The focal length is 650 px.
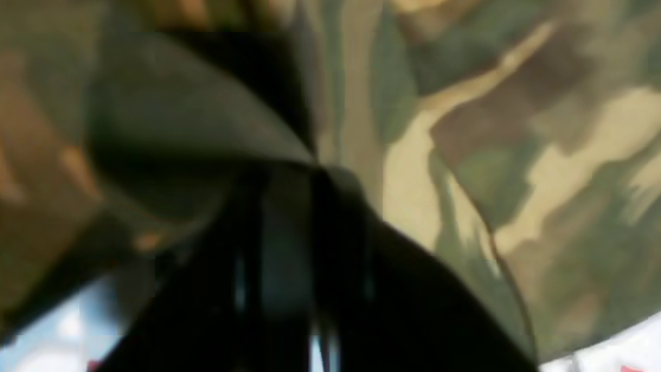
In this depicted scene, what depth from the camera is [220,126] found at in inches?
4.98

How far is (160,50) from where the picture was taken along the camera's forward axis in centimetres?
12.6

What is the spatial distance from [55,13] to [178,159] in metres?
0.034

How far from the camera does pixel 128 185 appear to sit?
0.412ft

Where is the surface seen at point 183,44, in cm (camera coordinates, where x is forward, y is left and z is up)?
(12.7, 2.9, 2.7)

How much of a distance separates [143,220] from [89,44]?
0.035 meters

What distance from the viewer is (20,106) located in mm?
120

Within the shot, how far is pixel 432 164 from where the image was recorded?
0.525 feet

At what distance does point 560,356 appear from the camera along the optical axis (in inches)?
7.23

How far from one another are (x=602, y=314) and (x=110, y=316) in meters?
0.137

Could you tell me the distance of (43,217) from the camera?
0.404 ft

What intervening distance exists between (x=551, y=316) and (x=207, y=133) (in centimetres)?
10.9

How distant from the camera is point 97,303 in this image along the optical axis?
0.129 metres

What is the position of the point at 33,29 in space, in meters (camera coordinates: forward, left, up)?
(0.119, 0.055, 0.029)

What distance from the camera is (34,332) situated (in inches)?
5.04

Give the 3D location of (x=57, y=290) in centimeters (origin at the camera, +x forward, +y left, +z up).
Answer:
(12.6, 5.4, -2.1)
